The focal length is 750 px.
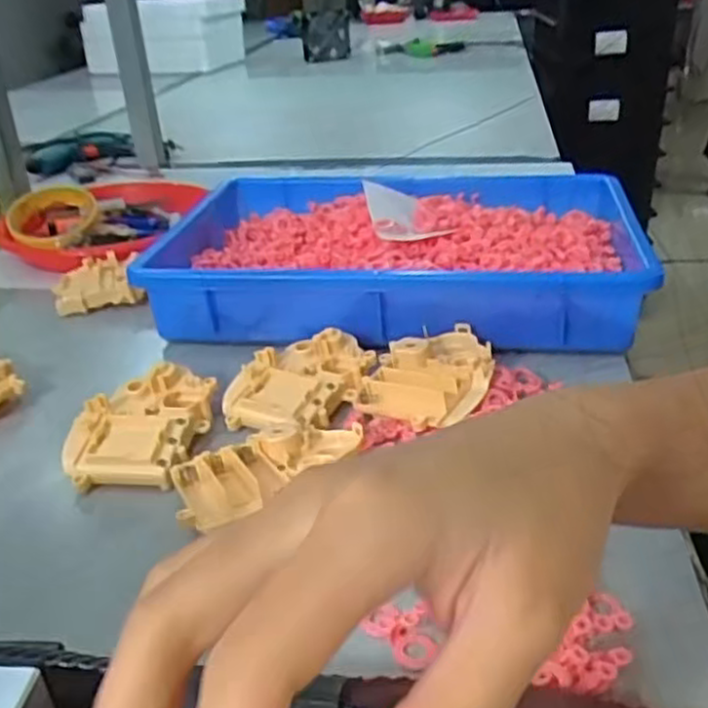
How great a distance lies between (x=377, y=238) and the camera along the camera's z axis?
57.9 centimetres

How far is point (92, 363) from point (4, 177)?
35.3 centimetres

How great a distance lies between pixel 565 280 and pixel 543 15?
1921mm

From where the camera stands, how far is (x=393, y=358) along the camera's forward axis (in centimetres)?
48.0

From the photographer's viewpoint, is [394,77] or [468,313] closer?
[468,313]

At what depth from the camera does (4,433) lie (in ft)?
1.570

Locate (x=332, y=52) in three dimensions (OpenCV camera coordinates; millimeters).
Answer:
(-65, -892, 2217)

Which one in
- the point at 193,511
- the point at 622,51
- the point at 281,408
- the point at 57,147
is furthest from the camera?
the point at 622,51

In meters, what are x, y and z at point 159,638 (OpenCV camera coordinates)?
(-0.039, 0.056, 0.149)

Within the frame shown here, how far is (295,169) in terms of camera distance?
106.8 centimetres

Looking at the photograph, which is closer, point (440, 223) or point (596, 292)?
point (596, 292)

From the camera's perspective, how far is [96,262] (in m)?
0.665

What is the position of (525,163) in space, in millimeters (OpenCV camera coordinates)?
(235, -262, 1032)

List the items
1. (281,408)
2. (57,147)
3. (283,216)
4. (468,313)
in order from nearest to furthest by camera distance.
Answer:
(281,408) < (468,313) < (283,216) < (57,147)

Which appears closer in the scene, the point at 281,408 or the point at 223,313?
the point at 281,408

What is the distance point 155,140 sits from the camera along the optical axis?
3.408ft

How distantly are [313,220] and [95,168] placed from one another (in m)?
0.567

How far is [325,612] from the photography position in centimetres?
13.9

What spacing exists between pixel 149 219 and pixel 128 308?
20.0 cm

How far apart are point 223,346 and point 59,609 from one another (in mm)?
248

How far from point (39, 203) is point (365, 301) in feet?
1.515

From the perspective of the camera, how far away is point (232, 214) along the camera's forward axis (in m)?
0.702

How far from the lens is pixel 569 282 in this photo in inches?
18.93
